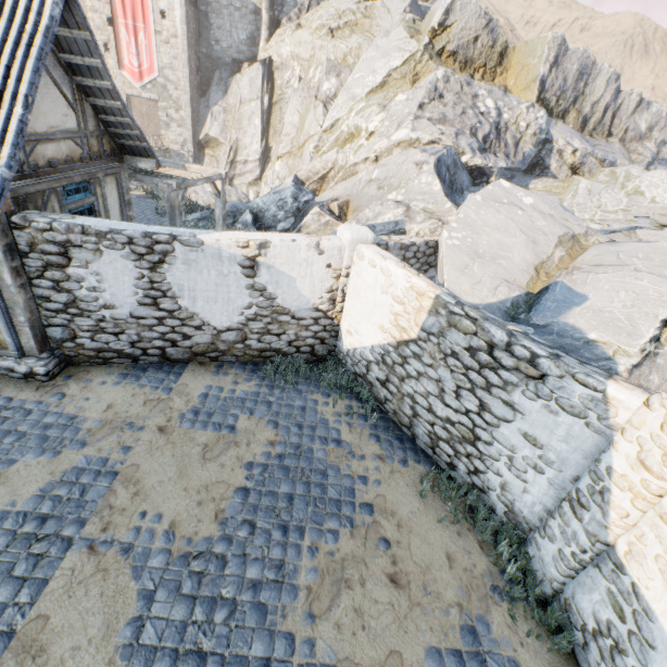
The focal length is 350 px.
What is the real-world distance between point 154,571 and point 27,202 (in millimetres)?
6240

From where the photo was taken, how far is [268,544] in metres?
4.86

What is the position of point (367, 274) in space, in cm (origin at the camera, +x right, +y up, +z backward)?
(69, 120, -706)

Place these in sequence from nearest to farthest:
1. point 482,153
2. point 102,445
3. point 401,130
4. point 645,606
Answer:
point 645,606
point 102,445
point 401,130
point 482,153

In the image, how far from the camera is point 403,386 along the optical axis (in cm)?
686

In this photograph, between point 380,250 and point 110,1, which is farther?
point 110,1

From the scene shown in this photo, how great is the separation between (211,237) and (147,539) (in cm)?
497

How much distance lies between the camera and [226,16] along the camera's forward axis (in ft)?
103

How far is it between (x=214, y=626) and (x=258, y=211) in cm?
1516

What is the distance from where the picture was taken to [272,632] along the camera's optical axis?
13.3 ft

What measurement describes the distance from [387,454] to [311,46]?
113 feet

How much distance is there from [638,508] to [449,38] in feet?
86.1

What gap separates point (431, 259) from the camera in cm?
910

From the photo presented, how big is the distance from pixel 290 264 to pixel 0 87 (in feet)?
16.2

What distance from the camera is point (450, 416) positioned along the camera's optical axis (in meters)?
6.07

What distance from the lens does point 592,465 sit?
4300mm

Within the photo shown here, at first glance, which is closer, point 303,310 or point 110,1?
point 303,310

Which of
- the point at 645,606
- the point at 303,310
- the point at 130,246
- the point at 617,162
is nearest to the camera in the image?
the point at 645,606

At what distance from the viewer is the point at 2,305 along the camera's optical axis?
6074mm

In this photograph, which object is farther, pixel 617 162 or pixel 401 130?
pixel 617 162

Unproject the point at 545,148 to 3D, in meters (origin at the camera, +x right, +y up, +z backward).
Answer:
(11.16, 9.74, -18.32)

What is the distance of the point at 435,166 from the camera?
1183 cm

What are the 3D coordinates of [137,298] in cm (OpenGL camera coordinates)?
(-384, 69, -679)
